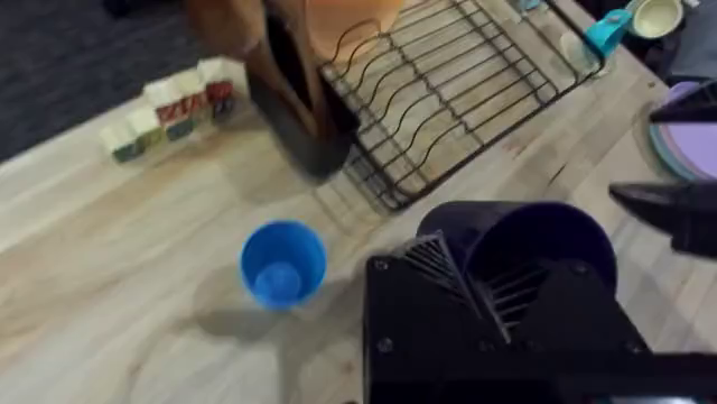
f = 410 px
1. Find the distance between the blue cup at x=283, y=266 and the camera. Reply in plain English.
Measured from the camera, the blue cup at x=283, y=266 is 461 millimeters away.
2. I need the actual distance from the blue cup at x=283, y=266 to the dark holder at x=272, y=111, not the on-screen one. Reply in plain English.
The blue cup at x=283, y=266 and the dark holder at x=272, y=111 are 171 millimeters apart.
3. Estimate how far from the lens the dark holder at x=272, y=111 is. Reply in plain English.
The camera sees the dark holder at x=272, y=111 at a depth of 436 millimeters.
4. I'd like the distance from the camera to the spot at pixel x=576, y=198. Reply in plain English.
The estimated depth of the spot at pixel x=576, y=198 from the camera is 599 millimeters.
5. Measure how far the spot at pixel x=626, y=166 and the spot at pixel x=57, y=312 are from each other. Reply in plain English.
The Euclidean distance from the spot at pixel x=626, y=166 to the spot at pixel x=57, y=312 measures 777 millimeters.
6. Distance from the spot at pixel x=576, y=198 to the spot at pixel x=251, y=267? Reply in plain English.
The spot at pixel x=251, y=267 and the spot at pixel x=576, y=198 sit about 476 millimeters from each other.
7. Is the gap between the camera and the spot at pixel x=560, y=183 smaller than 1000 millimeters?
yep
